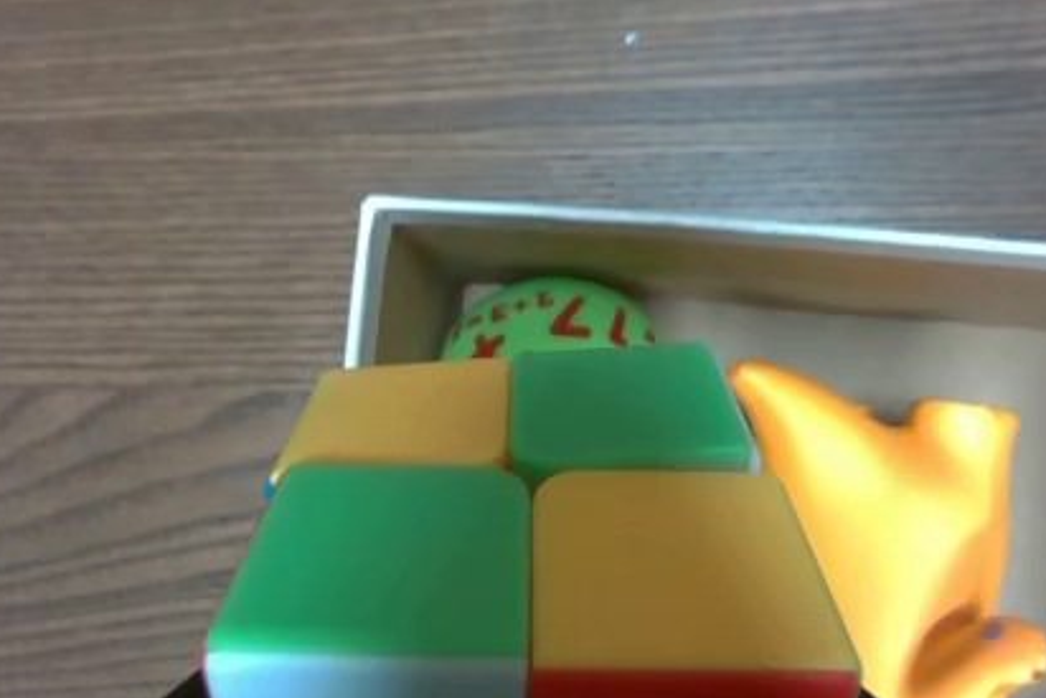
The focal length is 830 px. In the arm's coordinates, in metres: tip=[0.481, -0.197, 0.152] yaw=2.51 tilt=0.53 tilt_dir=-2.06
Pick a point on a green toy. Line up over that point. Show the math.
Green toy: pixel (552, 313)
Spot straight below the gripper: (528, 659)
Offset right in the picture ≈ -0.004 m
Offset up in the picture ≈ 0.053 m
Picture right, in the arm's axes = (cos(yaw), sin(yaw)) = (cos(2.51), sin(2.51)) = (-0.807, 0.590)
Picture up, in the arm's axes = (-sin(yaw), cos(yaw)) = (-0.590, -0.807)
Move = offset right × picture right + offset up × picture up = -0.004 × (-0.807, 0.590) + 0.053 × (-0.590, -0.807) = (-0.028, -0.045) m
New position = tip + move = (0.481, -0.197) + (-0.028, -0.045) = (0.453, -0.242) m
Distance to move = √((-0.028)² + (-0.045)²) = 0.053 m
Lined up before the move (within 0.02 m)? 0.053 ≥ 0.02, so no
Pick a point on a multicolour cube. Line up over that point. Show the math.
Multicolour cube: pixel (529, 640)
Spot straight below the gripper: (528, 659)
Offset right in the picture ≈ 0.002 m
Offset up in the picture ≈ 0.010 m
Picture right, in the arm's axes = (cos(yaw), sin(yaw)) = (cos(2.51), sin(2.51)) = (-0.807, 0.590)
Picture up, in the arm's axes = (-sin(yaw), cos(yaw)) = (-0.590, -0.807)
Move = offset right × picture right + offset up × picture up = 0.002 × (-0.807, 0.590) + 0.010 × (-0.590, -0.807) = (-0.008, -0.007) m
New position = tip + move = (0.481, -0.197) + (-0.008, -0.007) = (0.473, -0.204) m
Distance to move = √((-0.008)² + (-0.007)²) = 0.011 m
Lined up before the move (within 0.02 m)? 0.011 < 0.02, so yes
